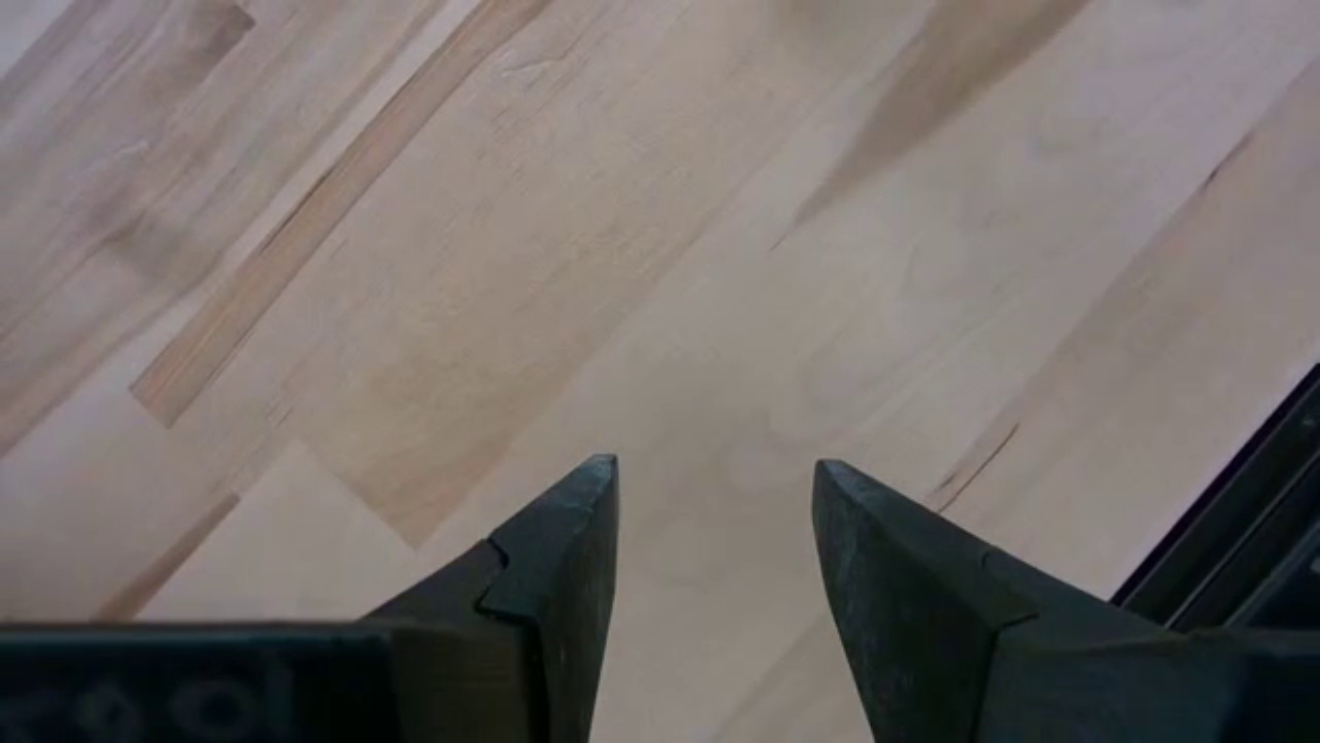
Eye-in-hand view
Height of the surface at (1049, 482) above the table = 0.0 cm
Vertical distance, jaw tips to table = 6.1 cm
